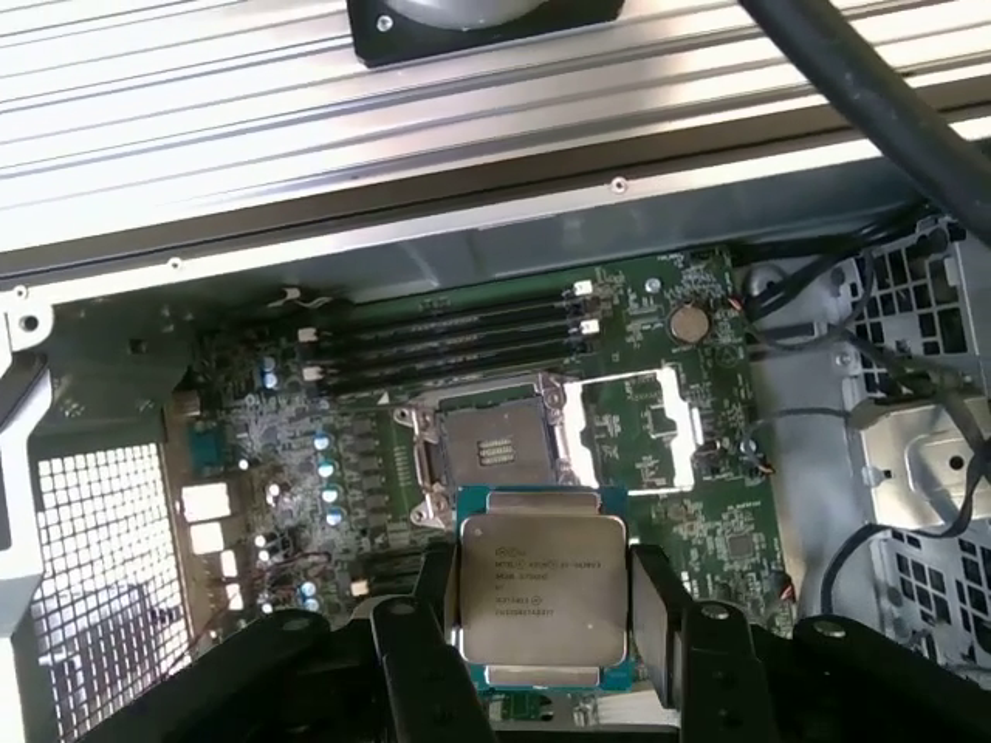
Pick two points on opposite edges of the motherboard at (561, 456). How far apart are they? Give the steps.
Physical size ≈ 27.0 cm
Opposite edges: (250, 487), (744, 439)
Apparent size = √((744 - 250)² + (487 - 439)²) = 496 px
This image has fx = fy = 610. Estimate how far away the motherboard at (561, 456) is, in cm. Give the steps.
Depth = focal length × physical size / apparent size = 610 × 27.0 / 496 = 33.2 cm
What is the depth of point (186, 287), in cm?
24.8
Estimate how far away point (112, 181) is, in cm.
36.3
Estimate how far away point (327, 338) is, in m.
0.33
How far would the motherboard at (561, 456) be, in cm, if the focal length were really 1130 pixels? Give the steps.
Depth = focal length × physical size / apparent size = 1130 × 27.0 / 496 = 61.5 cm
